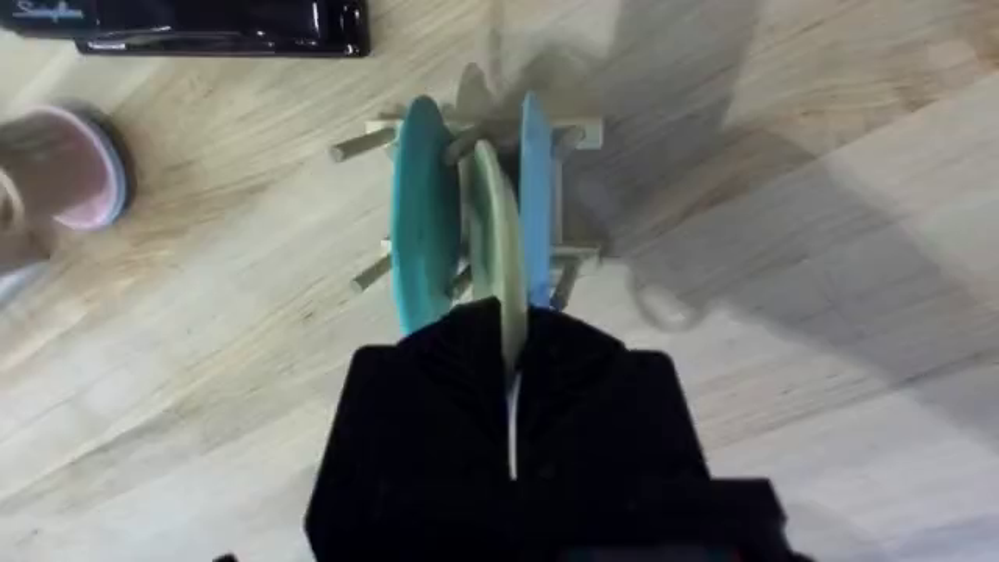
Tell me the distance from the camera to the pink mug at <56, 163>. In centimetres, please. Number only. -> 33.5
